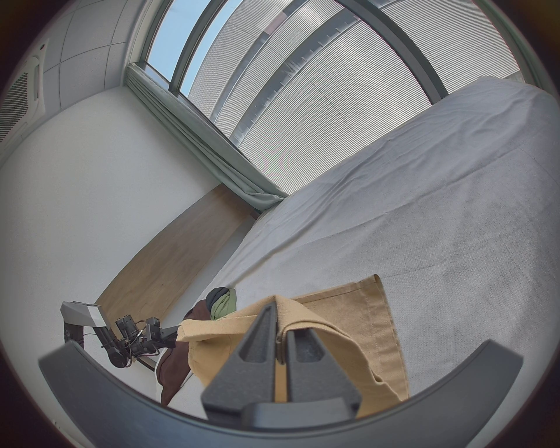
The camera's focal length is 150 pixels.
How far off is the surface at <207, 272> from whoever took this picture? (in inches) 38.4in
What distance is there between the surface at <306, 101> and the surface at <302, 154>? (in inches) 14.3in
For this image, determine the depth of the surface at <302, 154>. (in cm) 103.2cm
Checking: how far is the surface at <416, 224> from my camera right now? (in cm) 20.1cm
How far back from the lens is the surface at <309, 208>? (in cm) 64.3cm
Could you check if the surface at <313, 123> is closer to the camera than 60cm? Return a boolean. false
